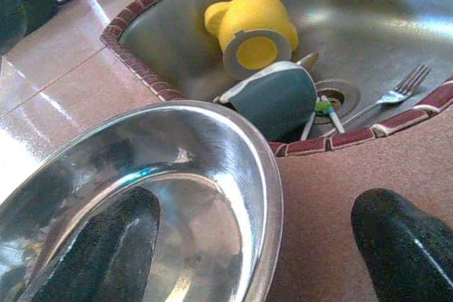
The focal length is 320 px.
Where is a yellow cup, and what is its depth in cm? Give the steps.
Pixel: (255, 31)
Edge pixels: (220, 45), (287, 16)
Size in pixels = √((287 − 220)² + (45 − 16)²) = 73 px
True size ≈ 9.6 cm
Distance = focal length × true size ÷ size in pixels = 320 × 9.6 ÷ 73 = 42.1 cm
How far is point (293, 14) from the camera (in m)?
0.477
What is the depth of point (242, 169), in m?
0.121
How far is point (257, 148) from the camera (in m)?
0.110
